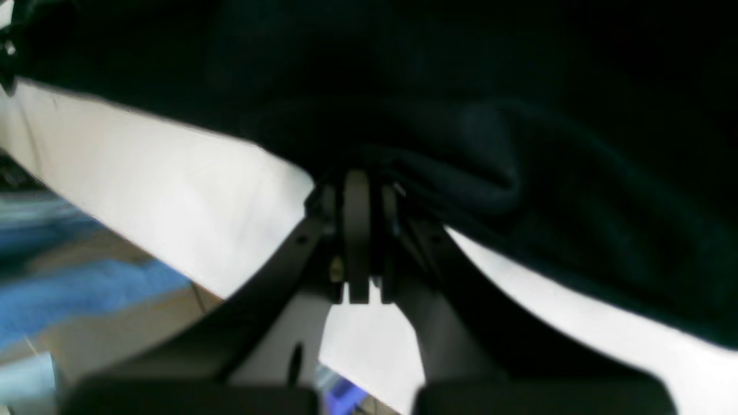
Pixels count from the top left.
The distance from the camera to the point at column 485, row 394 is 0.038 meters.
